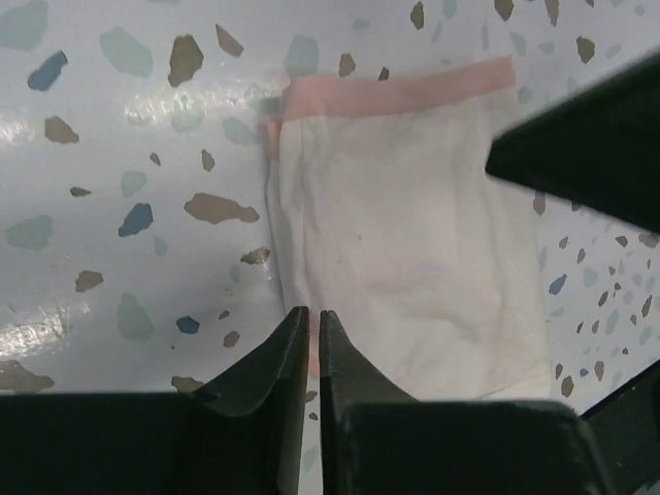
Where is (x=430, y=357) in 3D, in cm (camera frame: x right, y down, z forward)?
(5.6, 6.3, 23.9)

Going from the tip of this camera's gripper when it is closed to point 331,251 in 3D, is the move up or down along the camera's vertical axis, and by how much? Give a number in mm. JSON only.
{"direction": "up", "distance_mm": 24}

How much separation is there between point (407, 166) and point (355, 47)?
0.061 meters

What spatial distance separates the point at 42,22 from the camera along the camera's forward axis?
0.135 meters

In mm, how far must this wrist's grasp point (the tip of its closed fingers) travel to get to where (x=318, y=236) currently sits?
49

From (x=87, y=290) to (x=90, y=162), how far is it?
49mm

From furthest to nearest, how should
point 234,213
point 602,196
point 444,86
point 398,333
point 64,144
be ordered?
point 398,333 > point 444,86 > point 234,213 > point 64,144 > point 602,196

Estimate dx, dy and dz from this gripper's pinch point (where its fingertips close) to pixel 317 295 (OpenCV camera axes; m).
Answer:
(-0.001, -0.003, 0.043)

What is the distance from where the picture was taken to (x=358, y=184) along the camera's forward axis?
19.2 cm

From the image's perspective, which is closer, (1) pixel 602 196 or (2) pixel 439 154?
(1) pixel 602 196

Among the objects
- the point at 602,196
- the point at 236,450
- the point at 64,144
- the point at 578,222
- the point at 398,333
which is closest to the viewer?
the point at 236,450

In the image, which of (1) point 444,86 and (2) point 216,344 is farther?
(1) point 444,86

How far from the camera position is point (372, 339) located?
0.218m

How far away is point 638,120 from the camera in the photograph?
97 mm

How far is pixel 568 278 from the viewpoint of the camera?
28.9cm

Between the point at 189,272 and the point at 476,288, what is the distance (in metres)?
0.160

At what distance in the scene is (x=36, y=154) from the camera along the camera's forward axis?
140mm

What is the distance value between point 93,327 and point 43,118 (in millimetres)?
79

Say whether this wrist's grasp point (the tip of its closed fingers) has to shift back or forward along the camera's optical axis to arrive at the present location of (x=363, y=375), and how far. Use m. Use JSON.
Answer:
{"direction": "back", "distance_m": 0.062}

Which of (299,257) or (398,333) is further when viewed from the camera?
(398,333)

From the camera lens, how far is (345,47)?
0.606 feet

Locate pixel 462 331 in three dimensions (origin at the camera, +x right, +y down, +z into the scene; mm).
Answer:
(76, 48, 241)

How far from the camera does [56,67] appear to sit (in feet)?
0.455

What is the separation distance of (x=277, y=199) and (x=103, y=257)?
0.241ft

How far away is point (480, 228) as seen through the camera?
0.758 ft

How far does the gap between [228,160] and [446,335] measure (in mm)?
157

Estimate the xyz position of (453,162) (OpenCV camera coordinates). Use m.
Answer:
(0.062, -0.047, 0.214)
